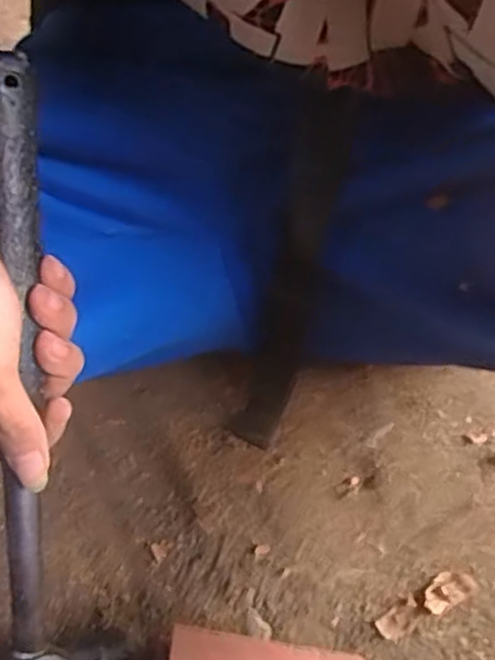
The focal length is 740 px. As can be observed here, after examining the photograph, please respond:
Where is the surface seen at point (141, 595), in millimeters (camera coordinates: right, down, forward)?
(-62, 157, 418)

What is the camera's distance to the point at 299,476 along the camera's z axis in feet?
1.53

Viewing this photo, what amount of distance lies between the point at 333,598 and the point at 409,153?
24.1 cm

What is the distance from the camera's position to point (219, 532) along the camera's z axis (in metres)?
0.44

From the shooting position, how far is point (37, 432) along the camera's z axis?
315 mm

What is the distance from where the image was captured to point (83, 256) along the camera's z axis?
0.40 meters

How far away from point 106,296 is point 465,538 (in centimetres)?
25.6

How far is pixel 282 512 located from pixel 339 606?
6.5 cm

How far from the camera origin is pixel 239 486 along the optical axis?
459 mm

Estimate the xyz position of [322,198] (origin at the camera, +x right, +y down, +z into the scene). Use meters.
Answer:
(0.032, -0.058, 0.363)

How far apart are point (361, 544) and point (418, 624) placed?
54 mm

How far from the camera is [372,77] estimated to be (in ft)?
1.11

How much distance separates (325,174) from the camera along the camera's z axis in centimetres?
36.1

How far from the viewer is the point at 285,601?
42.0 centimetres

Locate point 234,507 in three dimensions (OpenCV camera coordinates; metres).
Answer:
(-0.008, 0.111, 0.451)

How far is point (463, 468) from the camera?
18.89 inches
